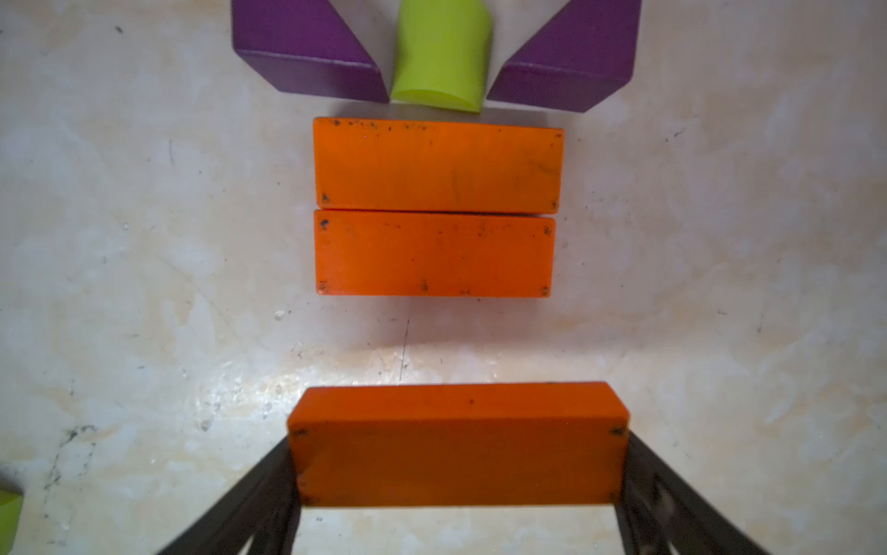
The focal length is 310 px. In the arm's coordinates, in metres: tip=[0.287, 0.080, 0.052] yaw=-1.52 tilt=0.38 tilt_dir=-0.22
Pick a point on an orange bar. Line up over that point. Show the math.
Orange bar: pixel (458, 447)
Spot straight below the gripper: (446, 451)
Gap right in the picture ≈ 0.001 m
Gap up in the picture ≈ 0.009 m
Picture right, in the arm's axes = (cos(yaw), sin(yaw)) = (cos(-1.52), sin(-1.52)) = (0.051, -0.999)
Picture up, in the arm's axes = (-sin(yaw), cos(yaw)) = (0.999, 0.051)
Move = gap right × picture right + gap up × picture up = 0.001 × (0.051, -0.999) + 0.009 × (0.999, 0.051) = (0.009, -0.001) m
Target = tip + move = (0.287, 0.080) + (0.009, -0.001) = (0.296, 0.079) m
Length of the move = √(0.009² + (-0.001)²) = 0.009 m
Lined up already (within 0.02 m)? 0.009 < 0.02, so yes
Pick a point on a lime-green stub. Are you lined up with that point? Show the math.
Lime-green stub: pixel (440, 53)
Spot straight below the gripper: (446, 451)
Gap right in the picture ≈ -0.001 m
Gap up in the picture ≈ 0.121 m
Picture right, in the arm's axes = (cos(yaw), sin(yaw)) = (cos(-1.52), sin(-1.52)) = (0.051, -0.999)
Picture up, in the arm's axes = (-sin(yaw), cos(yaw)) = (0.999, 0.051)
Move = gap right × picture right + gap up × picture up = -0.001 × (0.051, -0.999) + 0.121 × (0.999, 0.051) = (0.121, 0.007) m
Target = tip + move = (0.287, 0.080) + (0.121, 0.007) = (0.408, 0.087) m
Length of the move = √(0.121² + 0.007²) = 0.121 m
Lined up (within 0.02 m)? 0.121 ≥ 0.02, so no
